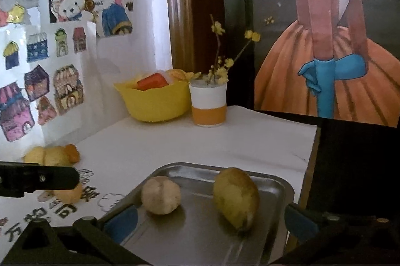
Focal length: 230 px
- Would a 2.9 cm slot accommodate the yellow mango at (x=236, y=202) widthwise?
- no
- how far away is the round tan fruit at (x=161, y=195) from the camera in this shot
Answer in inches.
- That's 10.1 in.
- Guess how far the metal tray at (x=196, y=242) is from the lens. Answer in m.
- It's roughly 0.232 m from the lens.
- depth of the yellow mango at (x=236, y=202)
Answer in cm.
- It's about 23.1 cm away.
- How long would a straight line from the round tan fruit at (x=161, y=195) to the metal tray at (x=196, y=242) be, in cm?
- I get 6.8 cm.
